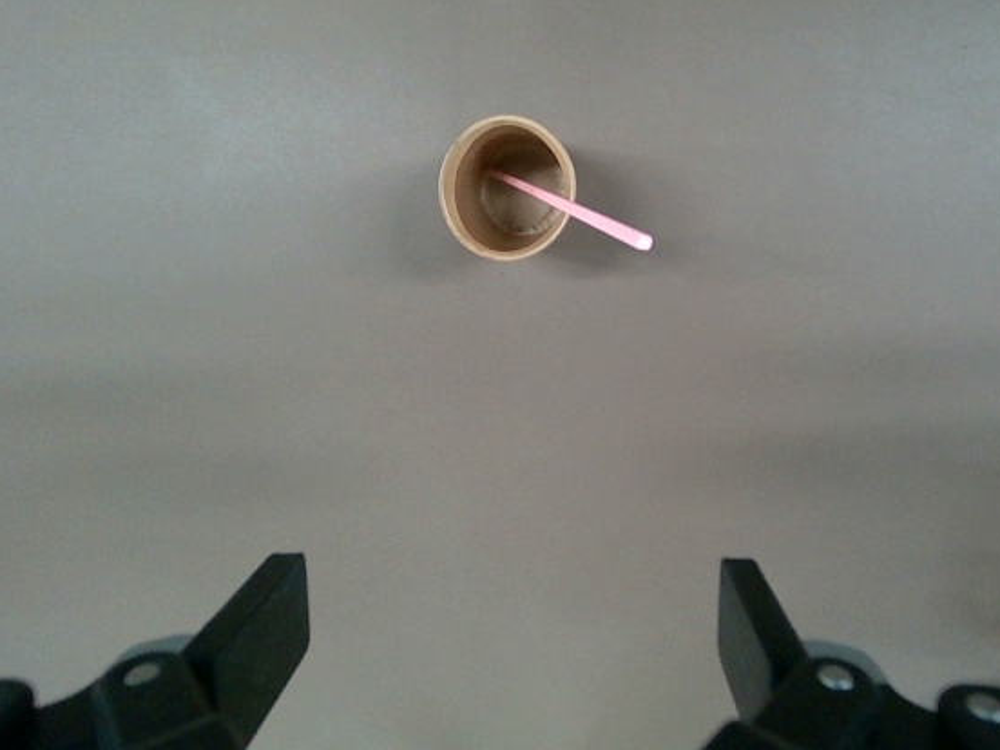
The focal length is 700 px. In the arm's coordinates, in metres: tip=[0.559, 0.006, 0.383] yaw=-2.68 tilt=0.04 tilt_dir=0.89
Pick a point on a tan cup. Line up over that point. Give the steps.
Tan cup: at (495, 214)
Where the gripper would land: (566, 328)
Error right in the image ≈ -0.053 m
Error up in the image ≈ 0.088 m
Image right, in the arm's axes = (cos(yaw), sin(yaw)) = (cos(-2.68), sin(-2.68)) = (-0.895, -0.445)
Image up, in the arm's axes = (-sin(yaw), cos(yaw)) = (0.445, -0.895)
Move = error right · image right + error up · image up = -0.053 · (-0.895, -0.445) + 0.088 · (0.445, -0.895) = (0.087, -0.055) m
Goal = tip + move = (0.559, 0.006) + (0.087, -0.055) = (0.646, -0.049) m
Length of the move = √(0.087² + (-0.055)²) = 0.103 m
Lined up before the move (within 0.02 m)? 0.103 ≥ 0.02, so no
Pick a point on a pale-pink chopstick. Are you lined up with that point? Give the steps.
Pale-pink chopstick: at (627, 234)
Where the gripper would land: (566, 328)
Error right in the image ≈ 0.037 m
Error up in the image ≈ 0.075 m
Image right, in the arm's axes = (cos(yaw), sin(yaw)) = (cos(-2.68), sin(-2.68)) = (-0.895, -0.445)
Image up, in the arm's axes = (-sin(yaw), cos(yaw)) = (0.445, -0.895)
Move = error right · image right + error up · image up = 0.037 · (-0.895, -0.445) + 0.075 · (0.445, -0.895) = (0.000, -0.084) m
Goal = tip + move = (0.559, 0.006) + (0.000, -0.084) = (0.559, -0.078) m
Length of the move = √(0.000² + (-0.084)²) = 0.084 m
Lined up (within 0.02 m)? 0.084 ≥ 0.02, so no
